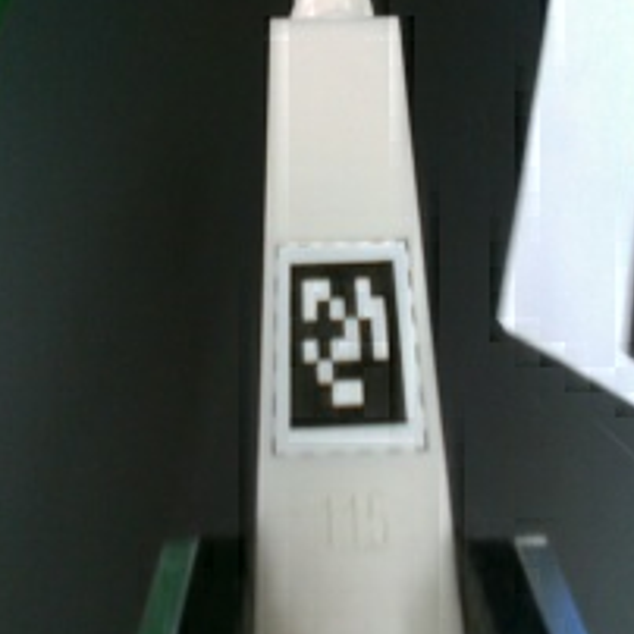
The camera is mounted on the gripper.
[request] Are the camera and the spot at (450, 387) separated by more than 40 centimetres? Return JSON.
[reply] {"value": false}
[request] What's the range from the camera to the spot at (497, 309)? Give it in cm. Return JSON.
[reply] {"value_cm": 21.7}
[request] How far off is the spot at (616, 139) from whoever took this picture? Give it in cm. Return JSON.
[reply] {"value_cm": 23.5}
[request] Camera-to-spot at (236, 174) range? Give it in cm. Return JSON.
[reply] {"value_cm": 22.2}
